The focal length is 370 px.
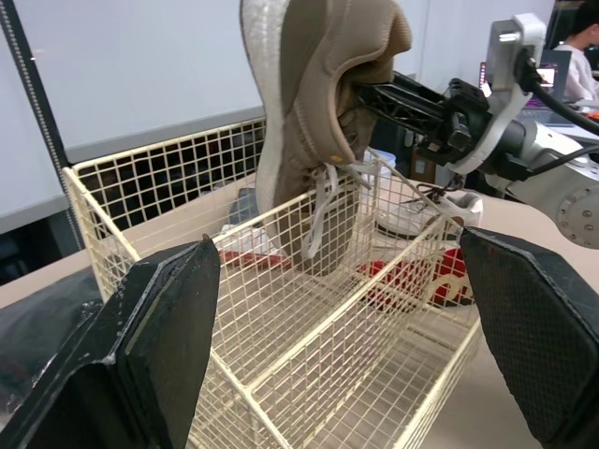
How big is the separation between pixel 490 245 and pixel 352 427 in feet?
0.87

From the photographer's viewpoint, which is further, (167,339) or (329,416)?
(329,416)

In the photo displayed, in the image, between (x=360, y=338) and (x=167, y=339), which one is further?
(x=360, y=338)

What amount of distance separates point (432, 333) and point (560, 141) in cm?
22.3

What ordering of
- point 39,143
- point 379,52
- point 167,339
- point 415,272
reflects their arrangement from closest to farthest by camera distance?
point 167,339 < point 379,52 < point 415,272 < point 39,143

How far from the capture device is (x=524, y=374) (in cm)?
7.2

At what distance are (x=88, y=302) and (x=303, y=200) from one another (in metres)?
0.28

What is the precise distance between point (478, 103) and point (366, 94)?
3.03 inches

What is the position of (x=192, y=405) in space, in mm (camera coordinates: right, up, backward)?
(-23, -39, -76)

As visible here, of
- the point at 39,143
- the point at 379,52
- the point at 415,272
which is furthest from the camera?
the point at 39,143

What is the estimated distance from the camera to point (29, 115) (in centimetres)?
59.4

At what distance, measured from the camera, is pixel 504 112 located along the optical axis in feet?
0.80

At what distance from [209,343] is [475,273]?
69 mm

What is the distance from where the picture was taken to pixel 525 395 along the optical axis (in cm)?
7.2

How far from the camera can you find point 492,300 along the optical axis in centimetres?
8.4

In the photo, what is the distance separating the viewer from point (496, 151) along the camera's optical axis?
263 millimetres

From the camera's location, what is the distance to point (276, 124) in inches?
10.24

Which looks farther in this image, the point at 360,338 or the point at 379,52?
the point at 360,338

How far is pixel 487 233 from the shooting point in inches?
3.54

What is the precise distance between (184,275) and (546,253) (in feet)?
0.24

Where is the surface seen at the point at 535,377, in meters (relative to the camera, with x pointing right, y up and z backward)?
(0.044, -0.030, -0.068)

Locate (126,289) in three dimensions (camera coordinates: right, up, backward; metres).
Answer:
(-0.032, -0.012, -0.066)

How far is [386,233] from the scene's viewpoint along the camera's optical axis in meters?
0.57
